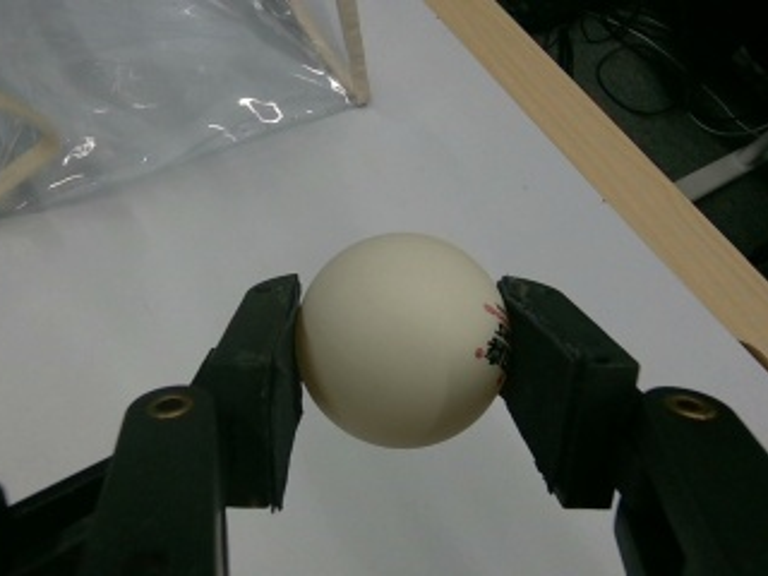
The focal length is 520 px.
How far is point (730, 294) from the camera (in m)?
0.37
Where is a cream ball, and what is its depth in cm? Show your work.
Pixel: (402, 339)
Edge pixels: (403, 234), (403, 447)
Span in the image = 447 - 234 = 213 px
Real span ≈ 3.7 cm
Distance from the camera = focal length × real span / span in the image = 520 × 3.7 / 213 = 9.0 cm
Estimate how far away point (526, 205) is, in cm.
34.5
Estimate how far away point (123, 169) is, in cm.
29.4
